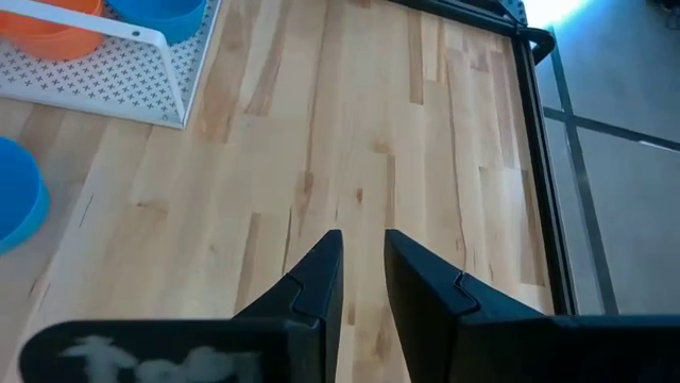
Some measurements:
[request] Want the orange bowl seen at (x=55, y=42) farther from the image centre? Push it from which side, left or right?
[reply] right
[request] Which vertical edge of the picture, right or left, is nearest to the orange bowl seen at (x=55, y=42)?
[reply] left
